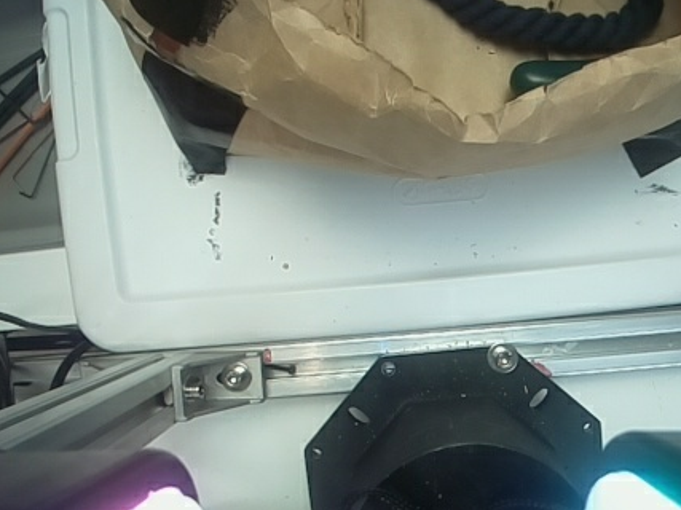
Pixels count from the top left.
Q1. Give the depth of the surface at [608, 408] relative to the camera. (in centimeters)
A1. Roughly 27.8 centimeters from the viewpoint.

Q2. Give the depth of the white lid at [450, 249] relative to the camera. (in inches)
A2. Around 11.4 inches.

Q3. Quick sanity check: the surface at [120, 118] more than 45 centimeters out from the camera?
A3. no

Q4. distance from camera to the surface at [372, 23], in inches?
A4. The depth is 11.0 inches.

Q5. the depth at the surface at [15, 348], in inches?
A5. 14.0 inches from the camera.

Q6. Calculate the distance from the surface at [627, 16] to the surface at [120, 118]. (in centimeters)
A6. I get 28.3 centimeters.

